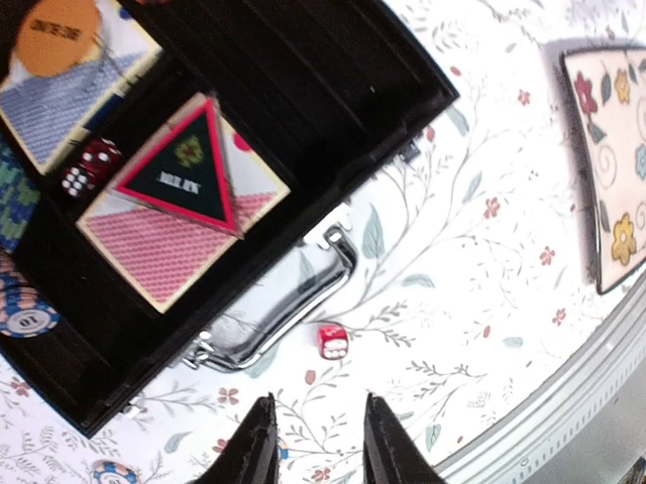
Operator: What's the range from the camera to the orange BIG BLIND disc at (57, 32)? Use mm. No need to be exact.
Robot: 114 mm
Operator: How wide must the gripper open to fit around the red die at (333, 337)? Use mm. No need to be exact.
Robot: 17 mm
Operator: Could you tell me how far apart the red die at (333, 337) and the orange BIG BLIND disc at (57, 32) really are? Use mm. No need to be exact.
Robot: 224 mm
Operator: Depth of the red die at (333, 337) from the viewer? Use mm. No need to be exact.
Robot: 192 mm
